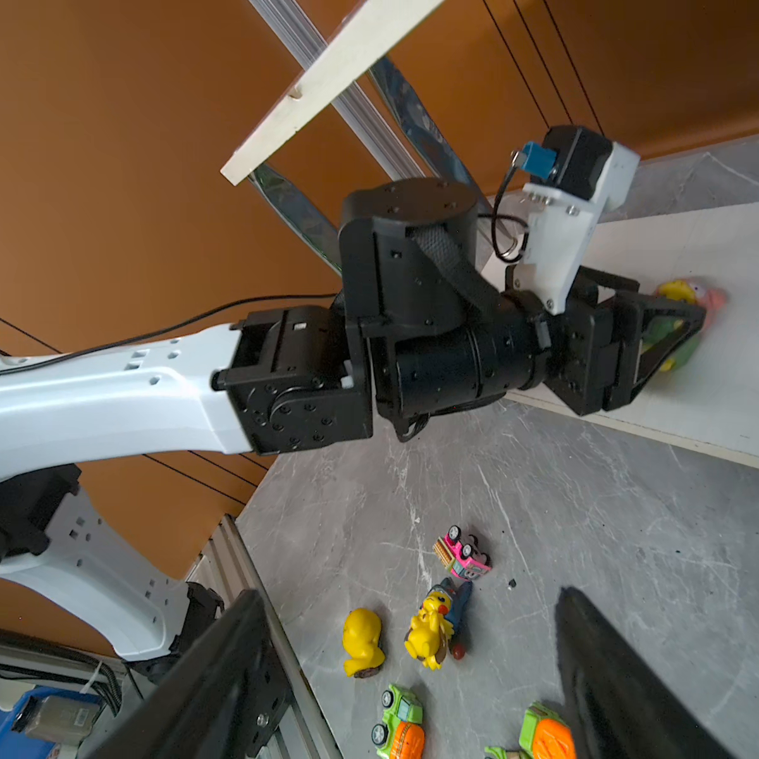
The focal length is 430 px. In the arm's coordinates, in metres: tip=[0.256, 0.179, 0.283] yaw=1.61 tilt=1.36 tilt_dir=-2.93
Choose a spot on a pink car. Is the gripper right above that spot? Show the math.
Pink car: at (458, 555)
Where the gripper would land: (713, 756)
Gap right in the image ≈ -0.139 m
Gap up in the image ≈ 0.141 m
Image right, in the arm's axes = (cos(yaw), sin(yaw)) = (cos(1.61), sin(1.61)) = (-0.039, 0.999)
Image up, in the arm's axes = (-sin(yaw), cos(yaw)) = (-0.999, -0.039)
Move = gap right × image right + gap up × image up = -0.139 × (-0.039, 0.999) + 0.141 × (-0.999, -0.039) = (-0.135, -0.144) m
Target = tip + move = (0.256, 0.179) + (-0.135, -0.144) = (0.121, 0.035) m
Length of the move = √((-0.135)² + (-0.144)²) = 0.197 m
Lined up (within 0.02 m)? 0.197 ≥ 0.02, so no
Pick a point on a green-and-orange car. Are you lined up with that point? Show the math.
Green-and-orange car: at (400, 728)
Where the gripper would land: (713, 756)
Gap right in the image ≈ -0.211 m
Gap up in the image ≈ 0.031 m
Image right, in the arm's axes = (cos(yaw), sin(yaw)) = (cos(1.61), sin(1.61)) = (-0.039, 0.999)
Image up, in the arm's axes = (-sin(yaw), cos(yaw)) = (-0.999, -0.039)
Move = gap right × image right + gap up × image up = -0.211 × (-0.039, 0.999) + 0.031 × (-0.999, -0.039) = (-0.023, -0.212) m
Target = tip + move = (0.256, 0.179) + (-0.023, -0.212) = (0.233, -0.033) m
Length of the move = √((-0.023)² + (-0.212)²) = 0.213 m
Lined up (within 0.02 m)? 0.213 ≥ 0.02, so no
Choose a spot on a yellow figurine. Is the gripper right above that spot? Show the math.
Yellow figurine: at (362, 628)
Where the gripper would land: (713, 756)
Gap right in the image ≈ -0.257 m
Gap up in the image ≈ 0.109 m
Image right, in the arm's axes = (cos(yaw), sin(yaw)) = (cos(1.61), sin(1.61)) = (-0.039, 0.999)
Image up, in the arm's axes = (-sin(yaw), cos(yaw)) = (-0.999, -0.039)
Move = gap right × image right + gap up × image up = -0.257 × (-0.039, 0.999) + 0.109 × (-0.999, -0.039) = (-0.099, -0.261) m
Target = tip + move = (0.256, 0.179) + (-0.099, -0.261) = (0.157, -0.082) m
Length of the move = √((-0.099)² + (-0.261)²) = 0.279 m
Lined up (within 0.02 m)? 0.279 ≥ 0.02, so no
